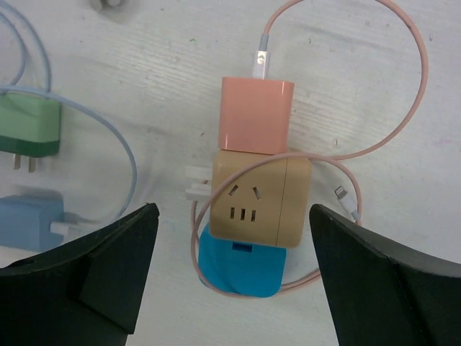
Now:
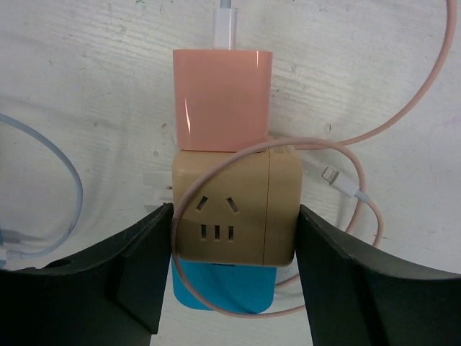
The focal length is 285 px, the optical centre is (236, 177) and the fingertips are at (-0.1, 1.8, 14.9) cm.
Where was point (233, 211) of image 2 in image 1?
[256, 198]
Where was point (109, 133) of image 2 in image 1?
[158, 138]
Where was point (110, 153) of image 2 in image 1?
[157, 153]
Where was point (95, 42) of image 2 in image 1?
[156, 68]
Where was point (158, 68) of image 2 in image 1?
[202, 89]
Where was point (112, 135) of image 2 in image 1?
[161, 140]
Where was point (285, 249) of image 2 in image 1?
[295, 233]
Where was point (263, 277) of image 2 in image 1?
[272, 261]
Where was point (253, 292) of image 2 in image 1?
[262, 276]
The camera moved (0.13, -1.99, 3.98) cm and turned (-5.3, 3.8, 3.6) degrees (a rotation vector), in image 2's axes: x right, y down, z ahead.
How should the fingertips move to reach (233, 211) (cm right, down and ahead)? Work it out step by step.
In image 1: (256, 198)
Lens distortion: small
With the camera's turn undone = (256, 198) rotated by (5.3, -3.8, -3.6) degrees = (237, 171)
Shift in y = 171 − 211 = -40 px
Pixels from centre = 171 − 177 = -6 px
Depth = (focal length × move down − pixels from centre × move ahead) / shift = (285 × (-1.99) − (-6) × 3.98) / (-40) = (-567.15 − (-23.88)) / (-40) = -543.27 / (-40) = 13.6 cm
Right of the camera = (x − centre x) × depth / focal length = (233 − 236) × 13.6 / 285 = -0.1 cm
Down from the camera = (y − centre y) × depth / focal length = (211 − 177) × 13.6 / 285 = 1.6 cm
From the fingertips = (right, down, depth) − fingertips = (-0.1, 1.6, 13.6) − (-0.1, 1.8, 14.9) = (0.0, -0.2, -1.3) cm
Would closing now pinch that exact spot? maybe
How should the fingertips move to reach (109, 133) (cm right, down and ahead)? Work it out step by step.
In image 1: (158, 138)
Lens distortion: small
With the camera's turn undone = (158, 138) rotated by (5.3, -3.8, -3.6) degrees = (133, 115)
Shift in x = 133 − 109 = 24 px
Pixels from centre = 133 − 236 = -103 px
Depth = (focal length × move right − pixels from centre × move ahead) / shift = (285 × 0.13 − (-103) × 3.98) / 24 = (37.05 − (-409.94)) / 24 = 446.99 / 24 = 18.6 cm
Right of the camera = (x − centre x) × depth / focal length = (109 − 236) × 18.6 / 285 = -8.3 cm
Down from the camera = (y − centre y) × depth / focal length = (133 − 177) × 18.6 / 285 = -2.9 cm
From the fingertips = (right, down, depth) − fingertips = (-8.3, -2.9, 18.6) − (-0.1, 1.8, 14.9) = (-8.2, -4.7, 3.7) cm
Would closing now pinch that exact spot? no
